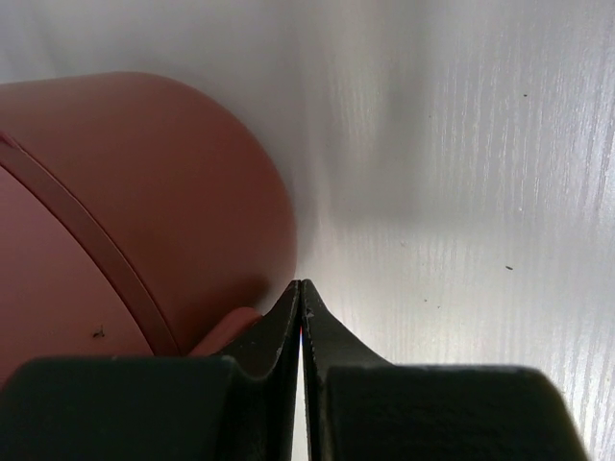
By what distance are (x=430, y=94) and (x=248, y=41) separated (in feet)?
0.248

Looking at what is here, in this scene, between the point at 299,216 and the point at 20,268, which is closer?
the point at 20,268

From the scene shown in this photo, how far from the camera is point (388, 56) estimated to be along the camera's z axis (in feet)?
0.435

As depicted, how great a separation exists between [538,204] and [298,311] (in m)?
0.095

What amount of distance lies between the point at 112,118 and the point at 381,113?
0.094 meters

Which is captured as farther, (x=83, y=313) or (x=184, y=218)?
(x=184, y=218)

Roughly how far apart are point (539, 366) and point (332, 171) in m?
0.125

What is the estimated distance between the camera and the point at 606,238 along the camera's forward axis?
0.131 meters

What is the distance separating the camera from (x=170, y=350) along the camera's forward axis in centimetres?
10.5

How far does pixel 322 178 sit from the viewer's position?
166 mm

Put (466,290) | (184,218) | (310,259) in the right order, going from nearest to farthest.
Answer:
(184,218)
(466,290)
(310,259)

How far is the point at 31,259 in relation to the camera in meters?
0.092

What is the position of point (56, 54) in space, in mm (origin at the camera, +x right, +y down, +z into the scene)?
(-133, -95, 197)

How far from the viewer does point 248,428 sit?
40mm

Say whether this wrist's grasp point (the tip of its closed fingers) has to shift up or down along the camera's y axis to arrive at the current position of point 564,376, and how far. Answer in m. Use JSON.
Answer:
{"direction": "down", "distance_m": 0.042}

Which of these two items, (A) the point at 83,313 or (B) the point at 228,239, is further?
(B) the point at 228,239

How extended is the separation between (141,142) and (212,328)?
0.213 feet

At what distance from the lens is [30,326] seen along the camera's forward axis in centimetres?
9.4

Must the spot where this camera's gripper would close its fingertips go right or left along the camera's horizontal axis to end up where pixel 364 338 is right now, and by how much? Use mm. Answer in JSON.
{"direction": "right", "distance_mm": 34}

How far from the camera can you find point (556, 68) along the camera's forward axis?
115mm

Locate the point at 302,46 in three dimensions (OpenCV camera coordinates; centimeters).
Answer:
(-0.2, -7.2, 14.3)

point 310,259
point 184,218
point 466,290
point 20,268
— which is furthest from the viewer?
point 310,259

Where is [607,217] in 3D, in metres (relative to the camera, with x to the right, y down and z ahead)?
(0.103, -0.006, 0.128)

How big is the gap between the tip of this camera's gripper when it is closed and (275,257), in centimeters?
1.7

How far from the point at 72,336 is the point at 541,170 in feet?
0.506

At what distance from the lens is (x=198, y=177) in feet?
0.437

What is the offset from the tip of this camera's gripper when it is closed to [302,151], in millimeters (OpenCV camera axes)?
(1, -56, 15)
